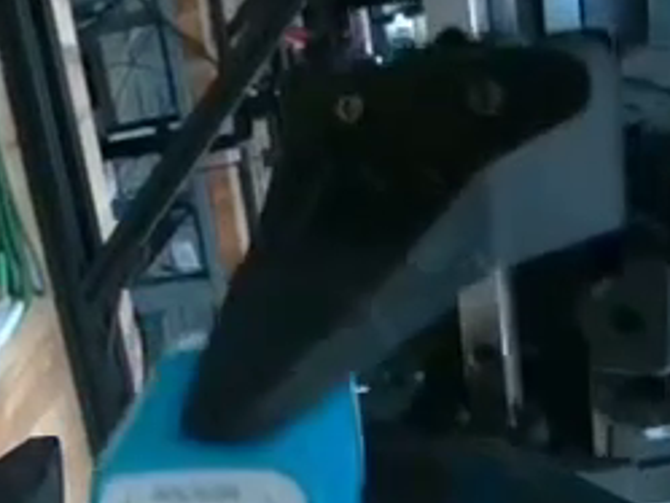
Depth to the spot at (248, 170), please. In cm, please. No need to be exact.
around 158 centimetres

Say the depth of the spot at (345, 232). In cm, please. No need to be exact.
around 14 centimetres

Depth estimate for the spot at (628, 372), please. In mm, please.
around 174 millimetres

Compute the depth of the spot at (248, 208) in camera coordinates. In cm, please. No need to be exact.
around 158 centimetres

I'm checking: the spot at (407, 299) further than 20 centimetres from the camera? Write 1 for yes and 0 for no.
0

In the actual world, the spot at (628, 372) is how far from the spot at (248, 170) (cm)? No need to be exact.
around 143 centimetres

